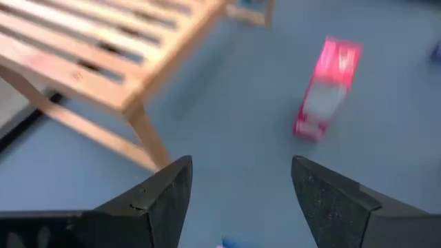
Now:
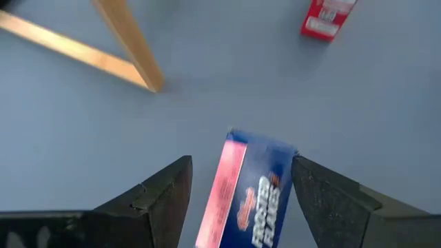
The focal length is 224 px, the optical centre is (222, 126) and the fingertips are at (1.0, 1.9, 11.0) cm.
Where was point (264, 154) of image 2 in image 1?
out of view
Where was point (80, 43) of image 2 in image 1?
[109, 133]
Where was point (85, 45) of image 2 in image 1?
[113, 134]
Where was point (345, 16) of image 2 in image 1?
[327, 124]
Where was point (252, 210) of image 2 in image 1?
out of view
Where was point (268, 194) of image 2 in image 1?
out of view
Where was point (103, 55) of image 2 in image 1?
[126, 143]
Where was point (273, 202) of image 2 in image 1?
out of view
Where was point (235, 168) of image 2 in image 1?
out of view
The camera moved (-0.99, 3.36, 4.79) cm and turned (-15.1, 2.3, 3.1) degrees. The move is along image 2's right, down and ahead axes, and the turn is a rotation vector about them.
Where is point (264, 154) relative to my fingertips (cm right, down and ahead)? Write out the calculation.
Match in image 1: out of view, so can't triangulate
Estimated depth ~ 11.6 cm
Right of the camera = (x - centre x) * depth / focal length = (264 - 222) * 11.6 / 224 = 2.2 cm
Down from the camera = (y - centre y) * depth / focal length = (154 - 126) * 11.6 / 224 = 1.4 cm
From the fingertips = (right, down, depth) - fingertips = (2.2, 1.4, 11.6) - (1.0, 1.9, 11.0) = (1.2, -0.5, 0.6) cm
Between the fingers? maybe
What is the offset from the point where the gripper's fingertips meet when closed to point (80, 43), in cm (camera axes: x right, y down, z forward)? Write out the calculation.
Match in image 1: (109, 133)
Lens distortion: small
With the camera's turn undone = (109, 133) rotated by (15.1, -2.3, -3.1) degrees = (94, 79)
Disparity in y = 79 - 43 = 36 px
Pixels from centre = 79 - 126 = -47 px
Depth = (focal length * move down - pixels from centre * move ahead) / disparity = (224 * 3.36 - (-47) * 4.79) / 36 = (752.64 - (-225.13)) / 36 = 977.77 / 36 = 27.2 cm
Right of the camera ~ -17.5 cm
Down from the camera ~ -10.2 cm
From the fingertips = (right, down, depth) - fingertips = (-17.5, -10.2, 27.2) - (1.0, 1.9, 11.0) = (-18.5, -12.1, 16.2) cm
Between the fingers? no
